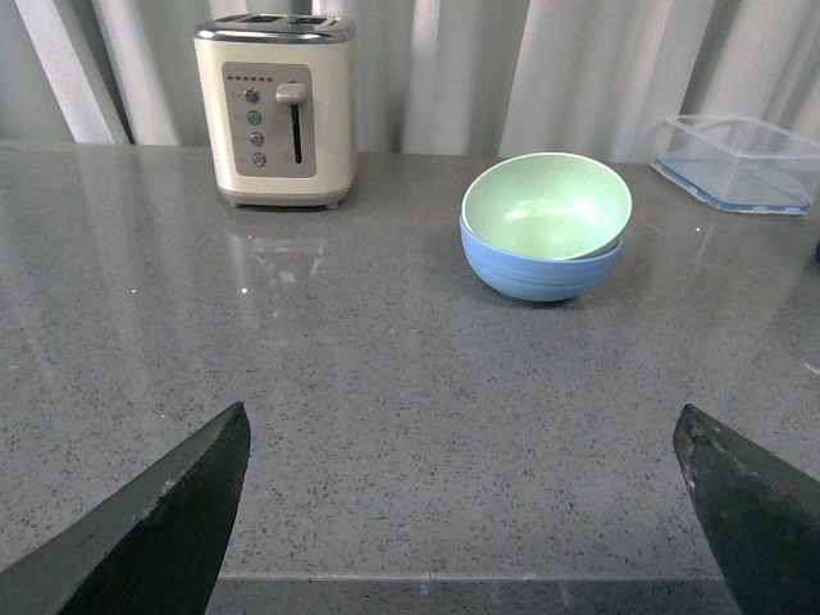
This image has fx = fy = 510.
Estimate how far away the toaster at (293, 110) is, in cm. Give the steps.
True span ~ 14.6 cm
Edges: (207, 113), (354, 109)
Span in the image = sqrt((354 - 207)**2 + (113 - 109)**2) = 147 px
Distance = focal length * true span / span in the image = 510 * 14.6 / 147 = 50.7 cm
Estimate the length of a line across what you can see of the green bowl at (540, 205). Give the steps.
True span ~ 13.0 cm
Edges: (464, 196), (629, 214)
Span in the image = sqrt((629 - 464)**2 + (214 - 196)**2) = 166 px
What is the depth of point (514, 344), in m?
0.378
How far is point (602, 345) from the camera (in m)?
0.382
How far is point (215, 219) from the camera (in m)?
0.554
